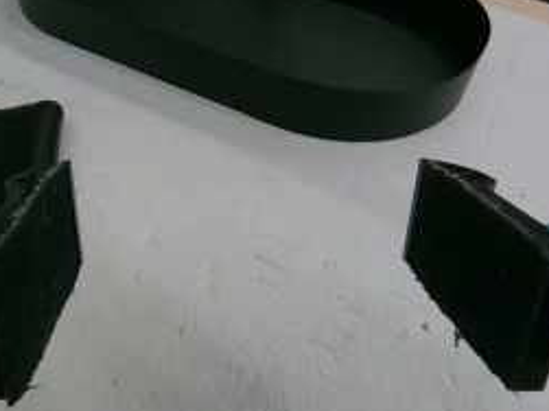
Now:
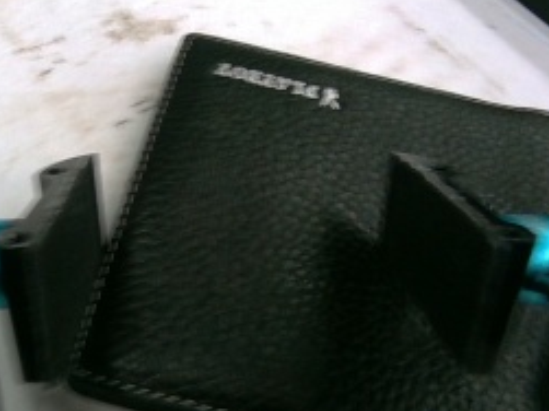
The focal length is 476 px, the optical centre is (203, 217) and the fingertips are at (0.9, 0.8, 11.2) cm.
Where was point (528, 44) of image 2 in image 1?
[61, 62]
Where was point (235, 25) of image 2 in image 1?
out of view
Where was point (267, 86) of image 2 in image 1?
out of view
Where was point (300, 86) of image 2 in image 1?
out of view
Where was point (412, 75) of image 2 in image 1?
out of view
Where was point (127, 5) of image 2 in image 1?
out of view
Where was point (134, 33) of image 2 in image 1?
out of view
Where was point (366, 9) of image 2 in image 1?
out of view
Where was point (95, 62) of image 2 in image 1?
out of view
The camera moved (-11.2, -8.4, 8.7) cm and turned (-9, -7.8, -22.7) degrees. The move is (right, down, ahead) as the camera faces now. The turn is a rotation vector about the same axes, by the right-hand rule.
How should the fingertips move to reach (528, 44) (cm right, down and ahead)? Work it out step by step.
Match in image 1: (61, 62)
Lens distortion: small
Corrected for the turn = (61, 62) rotated by (9, 7.8, 22.7) degrees = (209, -53)
Shift in x = 209 − 528 = -319 px
Pixels from centre = 209 − 203 = 6 px
Depth = (focal length × move right − pixels from centre × move ahead) ÷ shift = (476 × (-11.2) − 6 × 8.7) ÷ (-319) = (-5331.2 − 52.2) ÷ (-319) = -5383.4 ÷ (-319) = 16.9 cm
Right of the camera ≈ 11.7 cm
Down from the camera ≈ -6.2 cm
Offset = (right, down, depth) − fingertips = (11.7, -6.2, 16.9) − (0.9, 0.8, 11.2) = (10.8, -7.0, 5.7) cm
Would closing now pinch that exact spot? no
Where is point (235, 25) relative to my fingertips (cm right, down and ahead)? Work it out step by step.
Match in image 1: out of view, so can't triangulate
Depth ≈ 15.2 cm
Right of the camera = (x − centre x) × depth ÷ focal length = (235 − 203) × 15.2 ÷ 476 = 1.0 cm
Down from the camera = (y − centre y) × depth ÷ focal length = (25 − 217) × 15.2 ÷ 476 = -6.1 cm
Offset = (right, down, depth) − fingertips = (1.0, -6.1, 15.2) − (0.9, 0.8, 11.2) = (0.1, -6.9, 4.0) cm
Would closing now pinch that exact spot? no
